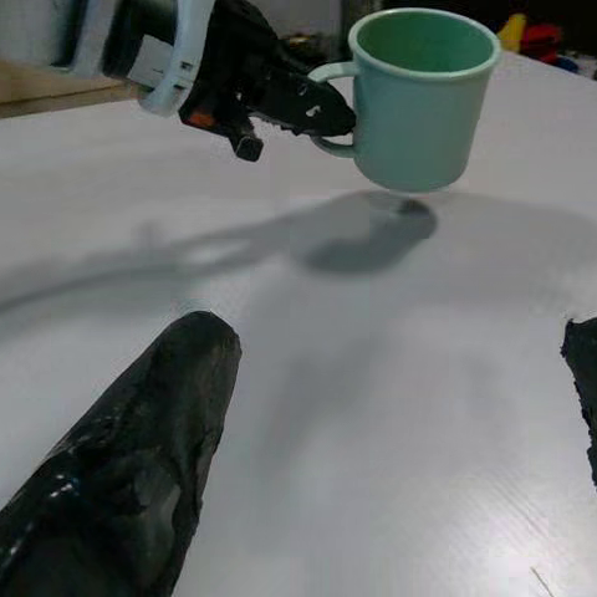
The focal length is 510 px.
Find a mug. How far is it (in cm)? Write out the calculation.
Position in the image: (417, 102)
Edges: (315, 68), (478, 118)
Size in pixels = √((478 − 315)² + (118 − 68)²) = 170 px
True size ≈ 9.3 cm
Depth = focal length × true size / size in pixels = 510 × 9.3 / 170 = 27.9 cm
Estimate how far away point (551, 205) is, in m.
0.352
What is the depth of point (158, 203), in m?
0.339
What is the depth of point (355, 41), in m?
0.261
